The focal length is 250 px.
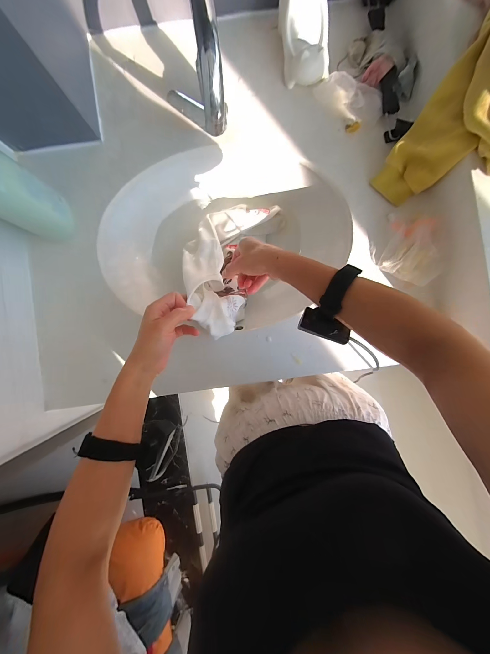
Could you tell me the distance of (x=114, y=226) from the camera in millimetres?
496

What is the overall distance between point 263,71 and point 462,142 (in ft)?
1.234

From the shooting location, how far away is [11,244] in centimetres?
43.6

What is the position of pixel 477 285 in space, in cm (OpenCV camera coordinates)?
(36.2, -6.4, 38.8)

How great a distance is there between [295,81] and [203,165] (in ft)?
0.735

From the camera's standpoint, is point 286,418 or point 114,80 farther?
point 114,80

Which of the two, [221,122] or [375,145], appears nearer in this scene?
[221,122]

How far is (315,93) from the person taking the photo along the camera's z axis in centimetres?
46.9

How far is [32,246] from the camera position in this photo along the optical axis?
47.5cm

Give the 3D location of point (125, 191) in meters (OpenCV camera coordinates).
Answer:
(-0.231, -0.261, 0.479)

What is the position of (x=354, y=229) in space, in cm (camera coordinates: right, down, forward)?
(20.7, -18.3, 47.2)

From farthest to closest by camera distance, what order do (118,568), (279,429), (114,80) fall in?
(118,568), (114,80), (279,429)

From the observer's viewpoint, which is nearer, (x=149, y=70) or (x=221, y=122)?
(x=221, y=122)

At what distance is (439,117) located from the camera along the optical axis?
15.57 inches

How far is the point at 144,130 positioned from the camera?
484mm

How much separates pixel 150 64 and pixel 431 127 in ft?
1.722

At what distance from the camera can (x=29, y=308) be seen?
0.457 metres

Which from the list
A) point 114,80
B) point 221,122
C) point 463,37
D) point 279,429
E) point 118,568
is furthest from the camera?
point 118,568

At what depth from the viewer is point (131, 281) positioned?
0.542 metres

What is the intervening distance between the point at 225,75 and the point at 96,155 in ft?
0.942

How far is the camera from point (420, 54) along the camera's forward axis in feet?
1.453

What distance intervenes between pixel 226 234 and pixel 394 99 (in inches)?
15.59

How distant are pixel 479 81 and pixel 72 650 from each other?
29.58 inches
